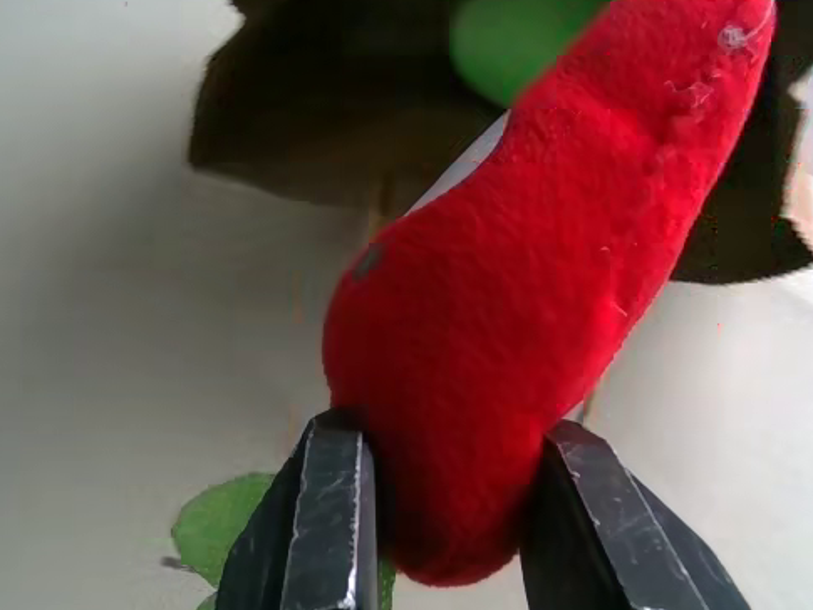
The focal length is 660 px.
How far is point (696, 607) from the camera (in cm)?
5.9
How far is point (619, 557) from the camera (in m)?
0.06
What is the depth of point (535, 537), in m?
0.08
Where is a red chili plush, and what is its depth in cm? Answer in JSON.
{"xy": [490, 307], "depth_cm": 7.8}
